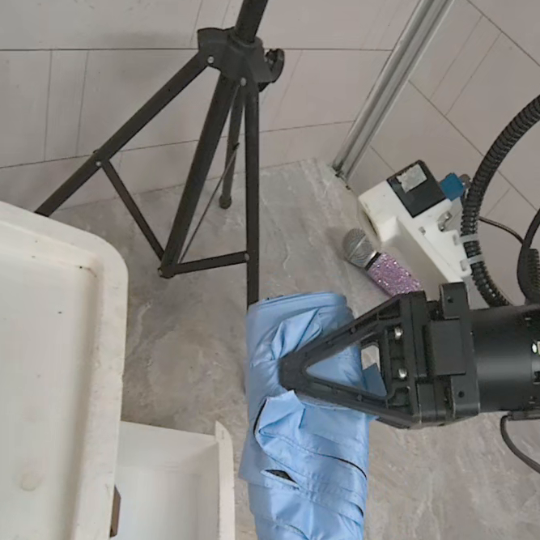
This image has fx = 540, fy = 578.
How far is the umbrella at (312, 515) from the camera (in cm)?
30.6
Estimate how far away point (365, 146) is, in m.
0.951
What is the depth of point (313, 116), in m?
0.851
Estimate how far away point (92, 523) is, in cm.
24.1
